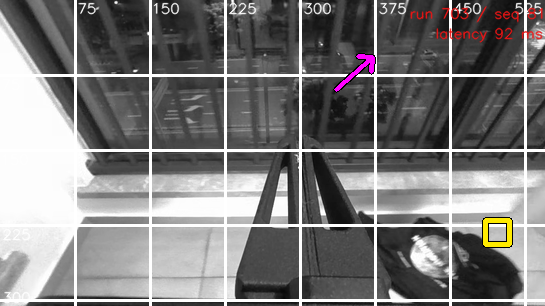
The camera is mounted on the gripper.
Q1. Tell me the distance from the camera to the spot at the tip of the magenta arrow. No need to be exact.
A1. about 84cm

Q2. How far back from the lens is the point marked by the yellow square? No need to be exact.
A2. about 124cm

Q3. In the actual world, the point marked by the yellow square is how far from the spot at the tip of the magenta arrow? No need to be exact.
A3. about 104cm

